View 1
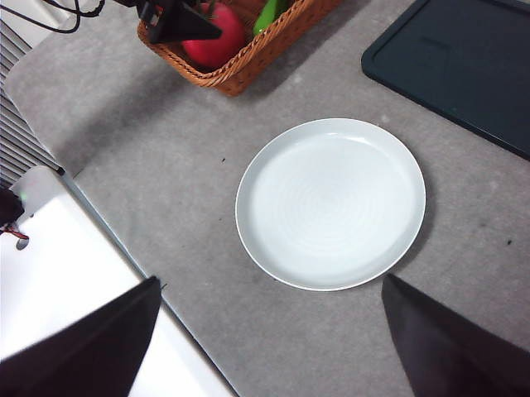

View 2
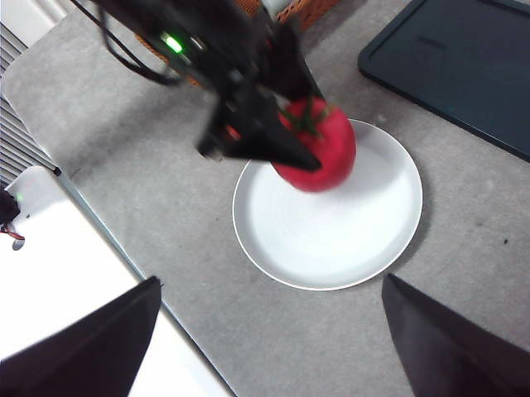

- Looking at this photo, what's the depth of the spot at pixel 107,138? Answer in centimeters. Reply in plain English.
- In camera coordinates, the spot at pixel 107,138 has a depth of 51.9 cm.
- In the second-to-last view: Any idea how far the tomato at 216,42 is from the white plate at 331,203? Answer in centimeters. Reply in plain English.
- distance from the tomato at 216,42 to the white plate at 331,203 is roughly 24.2 cm
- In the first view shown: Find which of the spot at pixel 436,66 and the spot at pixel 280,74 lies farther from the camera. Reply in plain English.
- Between the spot at pixel 436,66 and the spot at pixel 280,74, the one lying at greater depth is the spot at pixel 280,74.
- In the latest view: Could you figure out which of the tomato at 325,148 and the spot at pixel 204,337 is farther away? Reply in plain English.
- From the camera's viewpoint, the farther of the tomato at 325,148 and the spot at pixel 204,337 is the spot at pixel 204,337.
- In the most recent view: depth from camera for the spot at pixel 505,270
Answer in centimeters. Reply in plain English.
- The spot at pixel 505,270 is at a depth of 31.0 cm.
